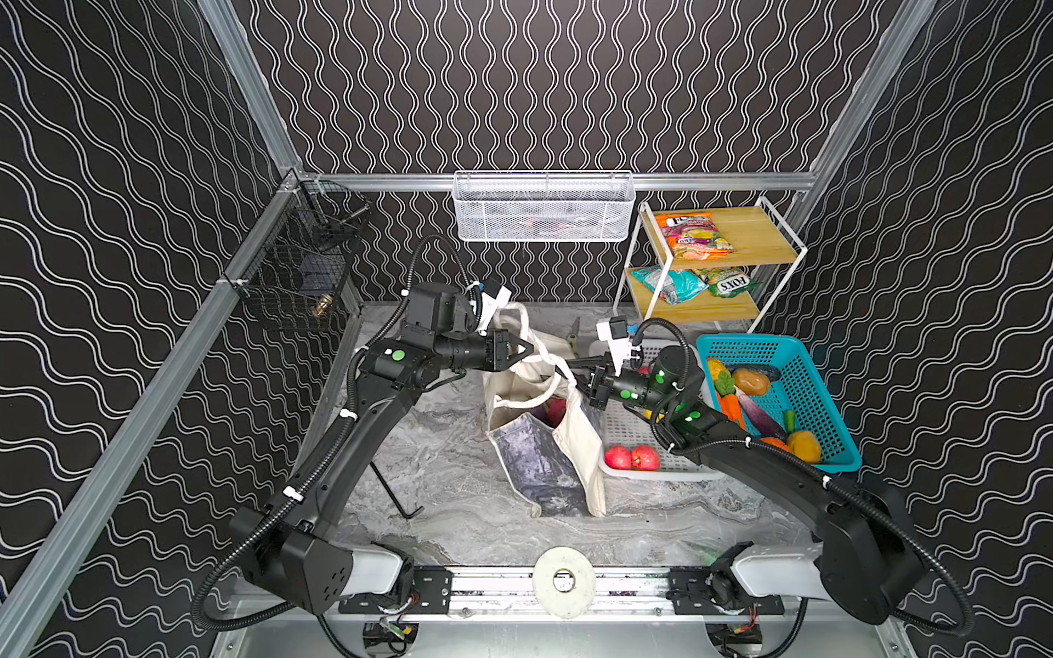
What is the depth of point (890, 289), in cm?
74.9
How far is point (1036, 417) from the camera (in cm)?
52.6
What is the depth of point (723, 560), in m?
0.681
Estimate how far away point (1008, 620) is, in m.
0.559
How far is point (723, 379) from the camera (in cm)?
100.4
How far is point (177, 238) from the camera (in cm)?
62.5
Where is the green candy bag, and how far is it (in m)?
(728, 282), 1.019 m
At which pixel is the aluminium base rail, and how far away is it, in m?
(498, 591), 0.772 m
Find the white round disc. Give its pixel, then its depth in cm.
(560, 605), 74.2 cm
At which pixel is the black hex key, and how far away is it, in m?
(375, 466), 0.913 m
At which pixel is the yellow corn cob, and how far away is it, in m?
(717, 366), 1.021 m
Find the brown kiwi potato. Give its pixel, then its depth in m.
(757, 385), 1.000 m
